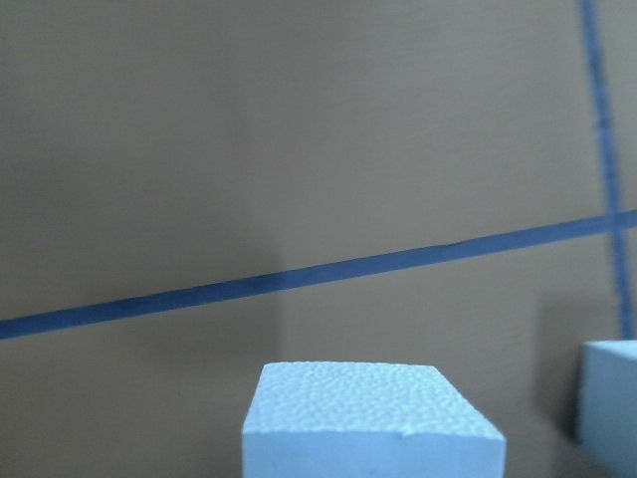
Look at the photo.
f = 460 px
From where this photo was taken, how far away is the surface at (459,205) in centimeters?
Approximately 25.5 centimetres
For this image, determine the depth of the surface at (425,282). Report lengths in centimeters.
Approximately 25.4 centimetres
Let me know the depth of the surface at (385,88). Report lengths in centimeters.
Approximately 25.0 centimetres
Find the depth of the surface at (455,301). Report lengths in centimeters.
Approximately 25.5 centimetres
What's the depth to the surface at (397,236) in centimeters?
Approximately 25.2 centimetres
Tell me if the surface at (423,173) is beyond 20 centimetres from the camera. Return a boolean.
True
